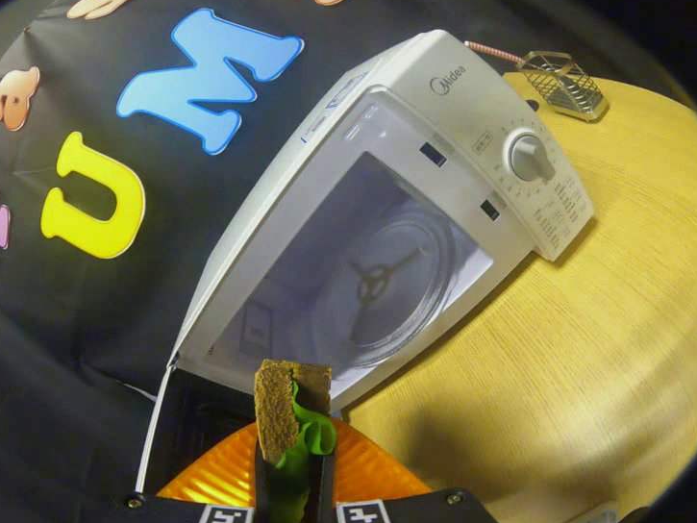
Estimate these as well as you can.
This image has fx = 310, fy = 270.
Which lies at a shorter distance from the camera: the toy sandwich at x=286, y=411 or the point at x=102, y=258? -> The toy sandwich at x=286, y=411
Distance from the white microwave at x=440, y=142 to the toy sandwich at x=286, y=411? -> About 20.0 cm
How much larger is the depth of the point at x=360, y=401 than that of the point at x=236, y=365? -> About 8.9 cm
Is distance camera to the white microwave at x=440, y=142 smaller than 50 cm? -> Yep
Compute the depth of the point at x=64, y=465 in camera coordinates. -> About 38.9 cm
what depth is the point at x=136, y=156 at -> About 54.4 cm
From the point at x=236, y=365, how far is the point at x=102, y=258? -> About 63.0 cm
